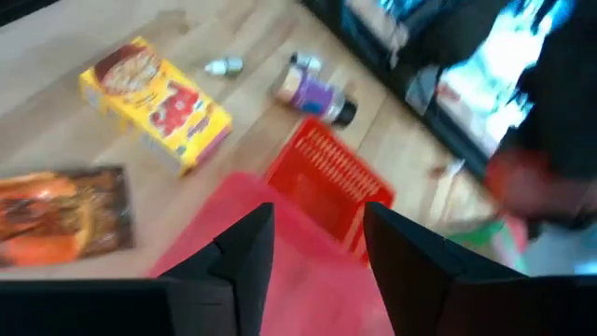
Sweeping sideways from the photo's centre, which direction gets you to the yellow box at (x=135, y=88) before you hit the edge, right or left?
left

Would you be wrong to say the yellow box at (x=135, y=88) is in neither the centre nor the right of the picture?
no

